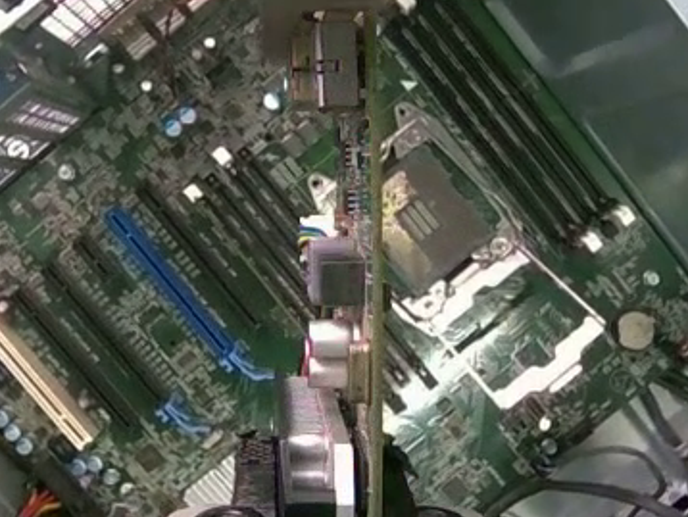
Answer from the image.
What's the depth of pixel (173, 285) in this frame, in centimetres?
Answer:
36.3cm
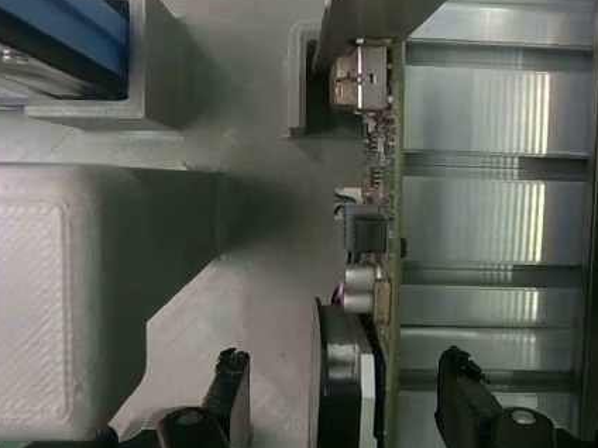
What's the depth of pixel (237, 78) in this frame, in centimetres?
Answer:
19.1cm
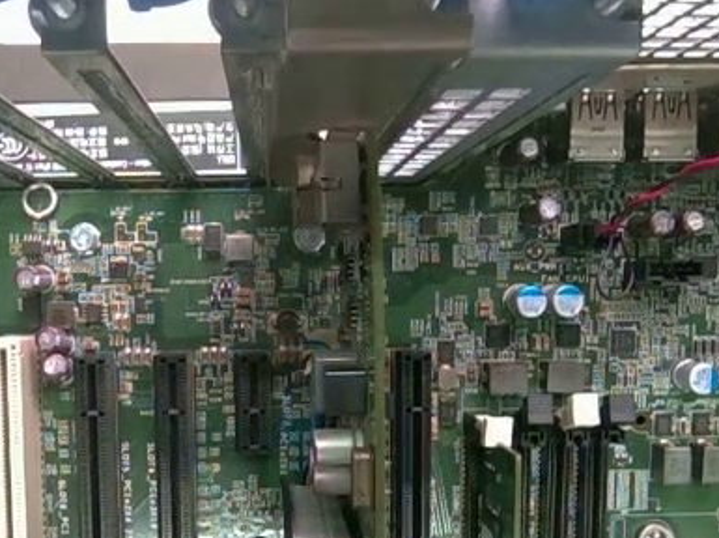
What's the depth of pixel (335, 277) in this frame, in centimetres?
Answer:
19.3cm
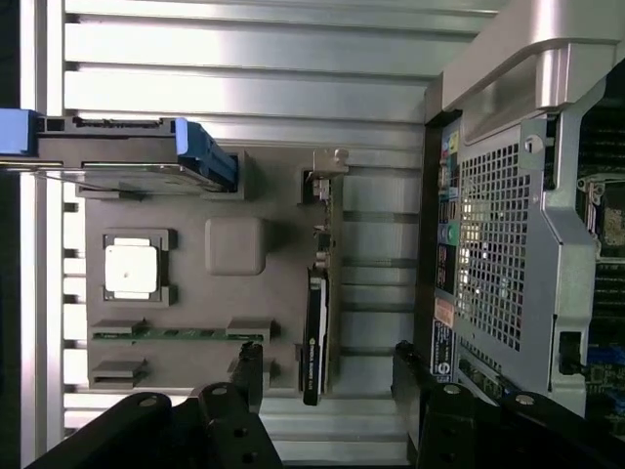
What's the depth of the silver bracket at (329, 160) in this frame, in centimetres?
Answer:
20.7cm
